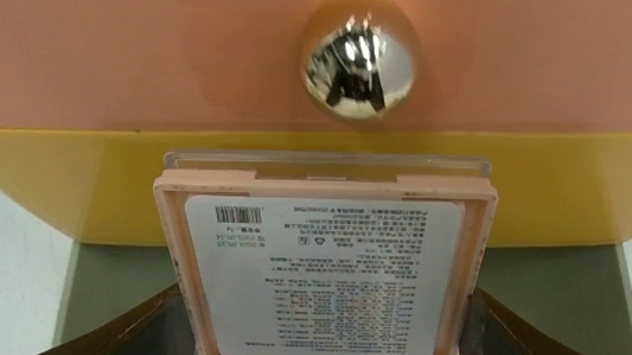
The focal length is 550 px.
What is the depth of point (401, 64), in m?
0.093
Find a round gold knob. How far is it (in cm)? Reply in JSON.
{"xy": [358, 67], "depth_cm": 9.2}
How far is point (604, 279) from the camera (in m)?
0.209
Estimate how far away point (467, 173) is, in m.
0.116
